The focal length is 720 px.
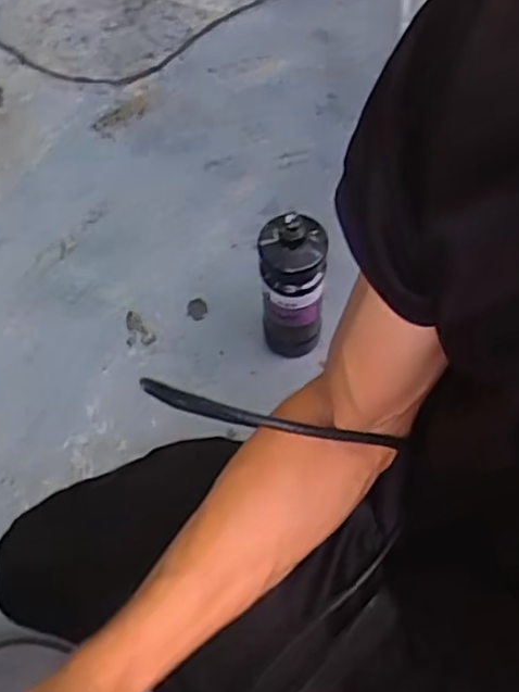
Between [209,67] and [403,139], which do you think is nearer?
[403,139]

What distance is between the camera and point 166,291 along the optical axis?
3.551 feet

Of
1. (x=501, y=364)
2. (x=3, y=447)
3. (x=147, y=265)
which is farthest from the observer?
(x=147, y=265)

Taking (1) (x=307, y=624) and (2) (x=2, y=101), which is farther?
(2) (x=2, y=101)

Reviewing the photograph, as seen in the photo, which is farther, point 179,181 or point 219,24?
point 219,24

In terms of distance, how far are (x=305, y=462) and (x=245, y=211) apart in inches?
29.42

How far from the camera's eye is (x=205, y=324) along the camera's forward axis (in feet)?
3.494

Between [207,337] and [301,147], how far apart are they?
0.381 metres

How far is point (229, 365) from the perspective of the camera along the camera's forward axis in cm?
104.5

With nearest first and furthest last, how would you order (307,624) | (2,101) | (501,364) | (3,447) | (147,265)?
(501,364) → (307,624) → (3,447) → (147,265) → (2,101)

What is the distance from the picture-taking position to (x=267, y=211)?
1153mm

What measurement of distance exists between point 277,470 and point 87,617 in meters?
0.364

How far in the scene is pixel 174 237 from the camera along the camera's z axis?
3.695 ft

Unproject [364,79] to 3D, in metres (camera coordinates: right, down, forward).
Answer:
(0.182, -0.463, 1.262)

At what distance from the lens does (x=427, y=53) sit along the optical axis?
0.289 meters

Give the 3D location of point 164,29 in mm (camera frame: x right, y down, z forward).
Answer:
(-175, -581, 1332)

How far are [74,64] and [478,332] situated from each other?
1188mm

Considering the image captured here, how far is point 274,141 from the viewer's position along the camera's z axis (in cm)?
122.0

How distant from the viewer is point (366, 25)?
4.364ft

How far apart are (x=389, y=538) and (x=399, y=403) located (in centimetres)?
20.6

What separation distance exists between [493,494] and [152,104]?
104.0cm

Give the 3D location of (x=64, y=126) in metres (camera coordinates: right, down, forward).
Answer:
(-0.332, -0.374, 1.230)

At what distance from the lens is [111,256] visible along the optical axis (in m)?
1.110
